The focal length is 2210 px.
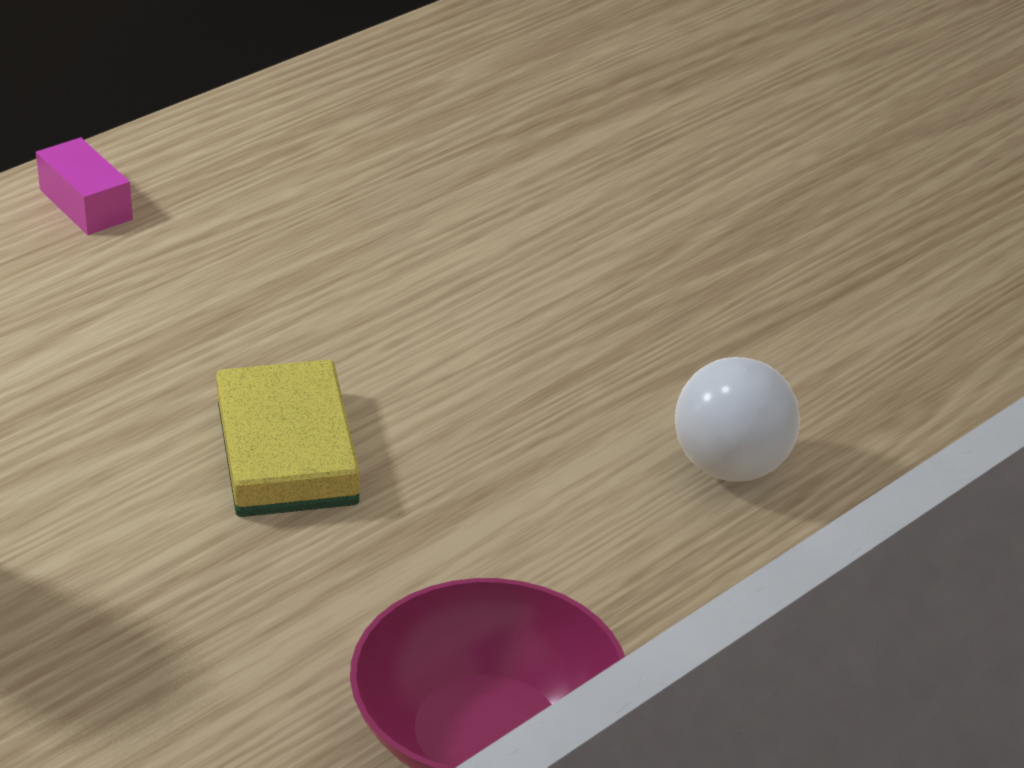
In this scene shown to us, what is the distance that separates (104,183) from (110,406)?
190 millimetres

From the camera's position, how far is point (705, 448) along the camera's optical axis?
1.16 metres

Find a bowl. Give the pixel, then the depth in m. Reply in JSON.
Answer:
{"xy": [472, 665], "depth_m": 1.068}

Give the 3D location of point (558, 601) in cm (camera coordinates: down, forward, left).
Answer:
(10.4, 106.1, -2.2)

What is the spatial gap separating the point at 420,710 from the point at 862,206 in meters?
0.53

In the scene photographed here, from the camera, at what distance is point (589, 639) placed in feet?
3.45

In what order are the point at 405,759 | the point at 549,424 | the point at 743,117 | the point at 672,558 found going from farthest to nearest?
the point at 743,117 → the point at 549,424 → the point at 672,558 → the point at 405,759

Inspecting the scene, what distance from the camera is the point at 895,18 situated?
1.63m

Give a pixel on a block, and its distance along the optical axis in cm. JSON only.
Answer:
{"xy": [84, 186], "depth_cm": 135.8}

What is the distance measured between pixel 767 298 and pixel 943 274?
116 mm

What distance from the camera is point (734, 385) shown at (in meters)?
1.16

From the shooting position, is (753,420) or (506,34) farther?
(506,34)

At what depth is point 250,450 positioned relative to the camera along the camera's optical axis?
1.17m

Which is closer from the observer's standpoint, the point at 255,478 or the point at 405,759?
the point at 405,759

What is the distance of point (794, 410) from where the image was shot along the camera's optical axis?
3.839 feet

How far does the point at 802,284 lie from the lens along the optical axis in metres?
1.35

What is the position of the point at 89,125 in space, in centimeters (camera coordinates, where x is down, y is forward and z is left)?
(-31.5, 269.7, 51.5)

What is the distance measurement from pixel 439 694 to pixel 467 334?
0.30 metres

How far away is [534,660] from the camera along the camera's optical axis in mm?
1066
